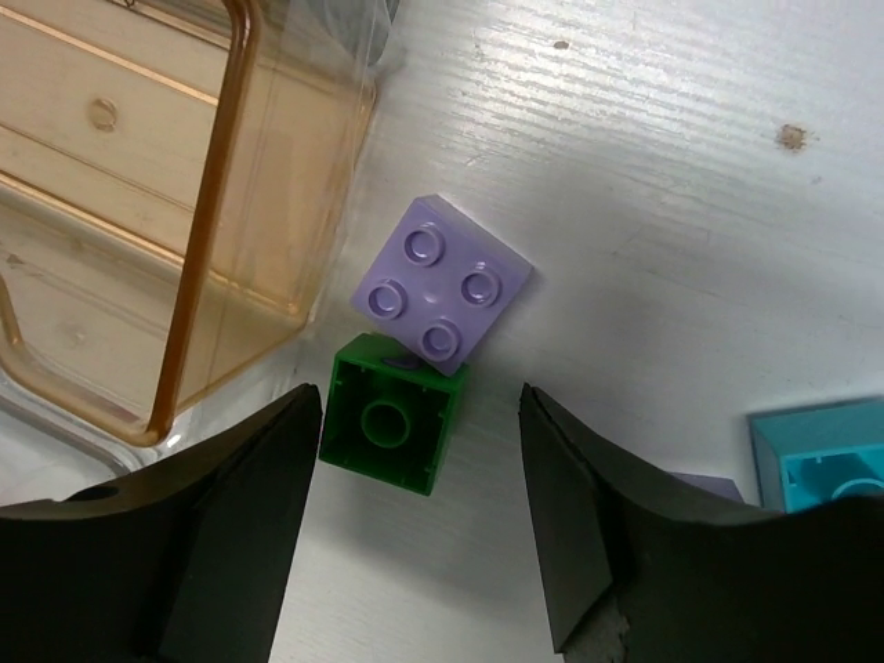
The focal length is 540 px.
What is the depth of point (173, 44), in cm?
14.3
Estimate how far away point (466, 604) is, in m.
0.176
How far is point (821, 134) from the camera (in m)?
0.118
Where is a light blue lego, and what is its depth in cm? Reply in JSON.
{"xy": [821, 455], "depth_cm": 11.6}
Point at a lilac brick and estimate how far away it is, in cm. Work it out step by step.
Position in the image: (444, 276)
Endpoints: (386, 245), (492, 324)
Size in the image = √((492 − 386)² + (324 − 245)²) = 132 px
Physical size ≈ 3.1 cm
Depth = focal length × physical size / size in the image = 540 × 3.1 / 132 = 12.7 cm
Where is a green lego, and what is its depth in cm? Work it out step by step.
Position in the image: (391, 408)
Endpoints: (367, 474), (408, 351)
Size in the image = √((408 − 367)² + (474 − 351)²) = 130 px
Physical size ≈ 3.3 cm
Depth = focal length × physical size / size in the image = 540 × 3.3 / 130 = 13.7 cm
